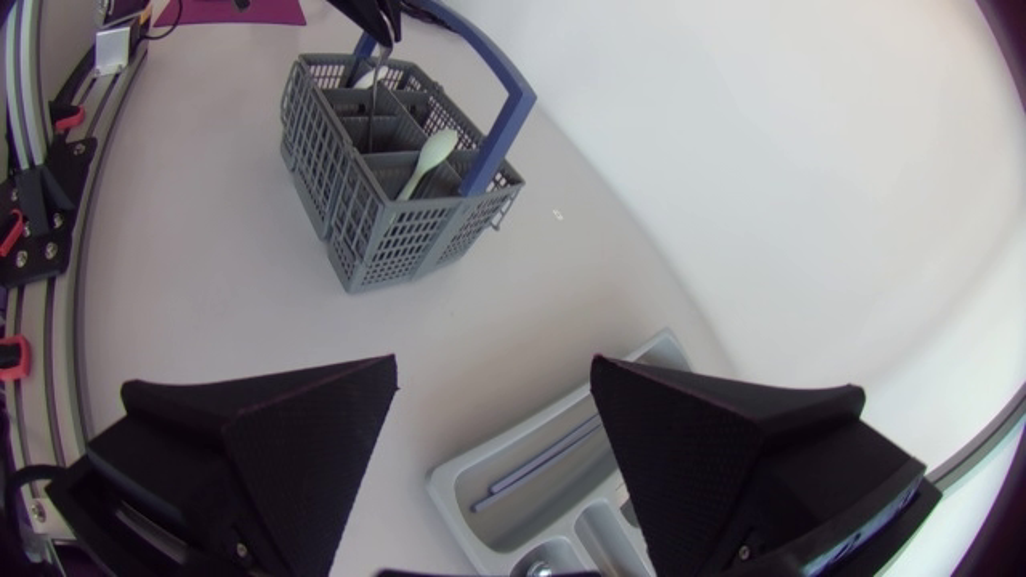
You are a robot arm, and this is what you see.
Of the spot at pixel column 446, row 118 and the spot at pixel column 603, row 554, the spot at pixel column 603, row 554 is lower.
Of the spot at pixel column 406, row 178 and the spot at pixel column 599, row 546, the spot at pixel column 599, row 546 is lower.
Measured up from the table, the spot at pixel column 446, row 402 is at 0 centimeters.
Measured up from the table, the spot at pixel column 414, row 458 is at 0 centimeters.
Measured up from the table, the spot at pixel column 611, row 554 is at 2 centimeters.
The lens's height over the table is 27 centimeters.
